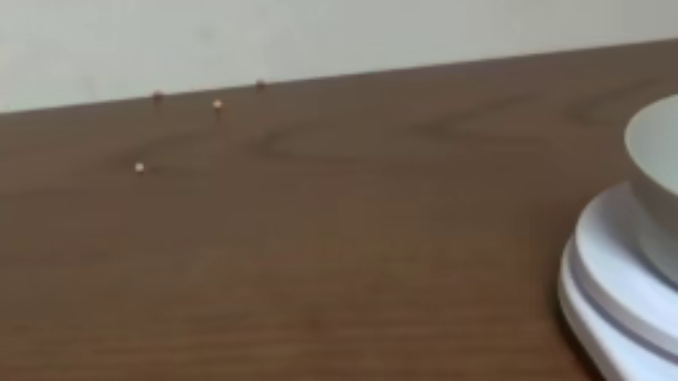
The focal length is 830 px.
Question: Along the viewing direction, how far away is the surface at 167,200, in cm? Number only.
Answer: 47.6

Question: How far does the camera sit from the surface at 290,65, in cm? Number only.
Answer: 61.9

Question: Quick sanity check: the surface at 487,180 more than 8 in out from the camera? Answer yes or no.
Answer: Yes

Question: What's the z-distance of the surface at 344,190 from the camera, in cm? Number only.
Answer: 48.7

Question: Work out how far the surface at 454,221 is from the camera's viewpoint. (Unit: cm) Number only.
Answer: 45.7

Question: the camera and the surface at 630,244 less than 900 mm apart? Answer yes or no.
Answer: Yes

